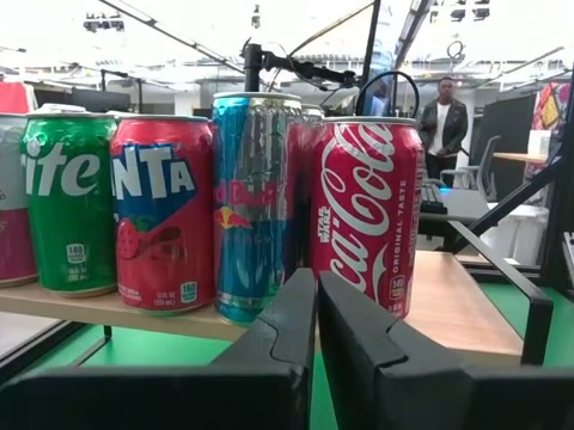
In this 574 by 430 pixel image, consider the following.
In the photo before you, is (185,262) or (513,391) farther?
(185,262)

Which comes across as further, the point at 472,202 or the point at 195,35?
the point at 195,35

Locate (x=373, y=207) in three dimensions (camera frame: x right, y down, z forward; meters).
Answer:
(0.046, -0.004, 0.207)

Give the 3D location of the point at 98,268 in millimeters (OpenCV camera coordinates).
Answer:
(-126, 36, 255)

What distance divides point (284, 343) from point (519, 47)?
5357 mm

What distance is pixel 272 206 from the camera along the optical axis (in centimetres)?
22.3

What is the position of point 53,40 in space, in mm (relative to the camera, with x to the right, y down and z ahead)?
(-2775, -2079, 4525)

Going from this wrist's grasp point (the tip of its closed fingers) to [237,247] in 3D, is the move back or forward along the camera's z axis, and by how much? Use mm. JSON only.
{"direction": "forward", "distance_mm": 116}

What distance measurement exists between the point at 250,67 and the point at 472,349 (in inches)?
46.26

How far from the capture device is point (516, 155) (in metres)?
3.246

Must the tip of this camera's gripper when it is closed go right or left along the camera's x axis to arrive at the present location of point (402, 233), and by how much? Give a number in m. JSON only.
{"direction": "right", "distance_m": 0.055}

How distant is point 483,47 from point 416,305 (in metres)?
5.171

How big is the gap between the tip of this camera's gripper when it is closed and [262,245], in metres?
0.118

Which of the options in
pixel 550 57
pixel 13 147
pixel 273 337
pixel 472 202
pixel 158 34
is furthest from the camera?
pixel 158 34

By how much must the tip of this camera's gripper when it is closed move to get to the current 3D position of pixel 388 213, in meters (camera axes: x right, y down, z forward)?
(0.046, -0.021, 0.099)

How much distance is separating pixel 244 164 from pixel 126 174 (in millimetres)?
68

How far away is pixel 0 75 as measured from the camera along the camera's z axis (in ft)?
15.035

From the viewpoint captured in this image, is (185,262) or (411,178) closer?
(411,178)

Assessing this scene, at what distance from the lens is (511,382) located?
35 mm

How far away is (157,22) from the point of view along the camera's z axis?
4555 mm

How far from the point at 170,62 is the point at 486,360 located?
5.338m

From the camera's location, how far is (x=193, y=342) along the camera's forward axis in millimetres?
475

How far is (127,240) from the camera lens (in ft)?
0.750

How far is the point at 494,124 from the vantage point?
12.964ft

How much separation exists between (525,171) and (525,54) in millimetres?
1924

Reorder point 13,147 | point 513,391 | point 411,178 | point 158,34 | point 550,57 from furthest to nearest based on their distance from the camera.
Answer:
point 158,34, point 550,57, point 13,147, point 411,178, point 513,391

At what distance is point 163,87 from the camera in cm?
496.8
